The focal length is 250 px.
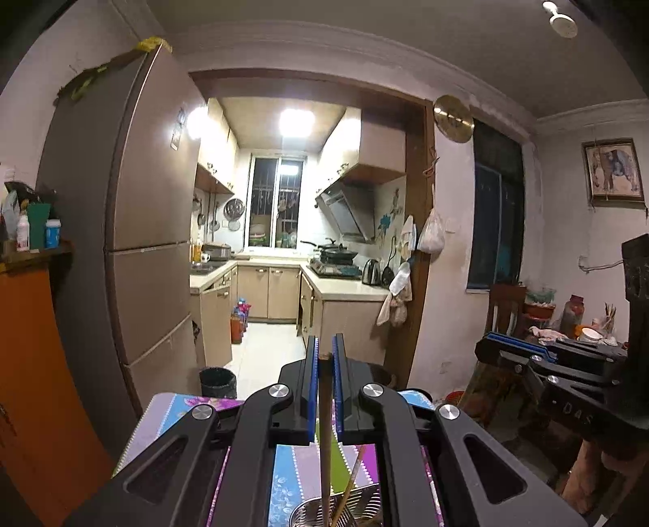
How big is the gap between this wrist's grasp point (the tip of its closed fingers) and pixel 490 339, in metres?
0.114

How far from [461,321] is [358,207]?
1.309 meters

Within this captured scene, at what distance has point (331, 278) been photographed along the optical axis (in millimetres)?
2150

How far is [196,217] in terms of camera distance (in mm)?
2612

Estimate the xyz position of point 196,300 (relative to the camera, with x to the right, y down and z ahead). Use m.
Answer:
(-0.833, 0.158, 1.481)

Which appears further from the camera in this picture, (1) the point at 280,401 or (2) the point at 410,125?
(2) the point at 410,125

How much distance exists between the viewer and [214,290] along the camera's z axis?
1.649m

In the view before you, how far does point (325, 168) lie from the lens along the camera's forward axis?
103.42 inches

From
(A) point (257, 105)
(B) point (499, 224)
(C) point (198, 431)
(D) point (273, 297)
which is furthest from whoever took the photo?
(D) point (273, 297)

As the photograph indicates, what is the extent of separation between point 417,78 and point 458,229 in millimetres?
1083

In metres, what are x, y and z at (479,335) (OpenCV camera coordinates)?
(1.208, 0.457, 1.629)

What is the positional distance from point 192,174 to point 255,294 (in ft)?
7.066

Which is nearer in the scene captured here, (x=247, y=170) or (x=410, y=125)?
(x=410, y=125)

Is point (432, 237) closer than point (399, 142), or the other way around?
point (432, 237)

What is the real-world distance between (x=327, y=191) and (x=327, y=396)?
2.624 meters

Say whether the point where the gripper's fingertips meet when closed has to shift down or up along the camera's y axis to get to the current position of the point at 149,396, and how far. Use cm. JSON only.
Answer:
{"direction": "down", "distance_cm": 38.8}

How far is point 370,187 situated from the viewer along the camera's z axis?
86.12 inches

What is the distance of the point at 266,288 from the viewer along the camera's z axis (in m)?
3.001

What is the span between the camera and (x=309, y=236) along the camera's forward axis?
11.387ft

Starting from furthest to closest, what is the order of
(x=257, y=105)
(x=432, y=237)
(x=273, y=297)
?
(x=273, y=297) > (x=257, y=105) > (x=432, y=237)

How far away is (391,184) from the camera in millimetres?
1875

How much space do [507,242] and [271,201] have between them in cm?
296.0

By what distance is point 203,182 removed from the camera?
2.246 meters

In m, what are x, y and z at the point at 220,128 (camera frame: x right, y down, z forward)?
(-0.983, -1.416, 1.941)

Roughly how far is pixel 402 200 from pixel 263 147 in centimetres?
229.8

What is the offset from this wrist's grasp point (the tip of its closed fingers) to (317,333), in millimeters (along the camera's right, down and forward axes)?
(-44, 374, 1634)

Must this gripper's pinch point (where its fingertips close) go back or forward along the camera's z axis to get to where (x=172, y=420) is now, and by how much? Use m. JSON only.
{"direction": "forward", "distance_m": 0.308}
